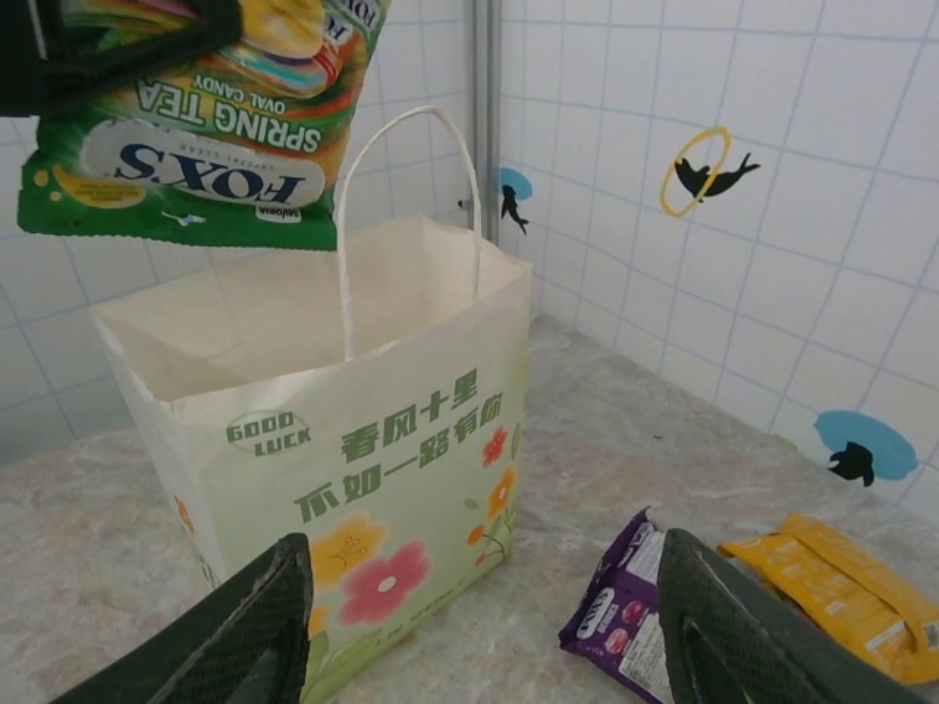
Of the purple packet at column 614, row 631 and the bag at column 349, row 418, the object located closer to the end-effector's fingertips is the bag.
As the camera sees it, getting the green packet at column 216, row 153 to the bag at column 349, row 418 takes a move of 46 millimeters right, 110 millimeters down and 36 millimeters forward.
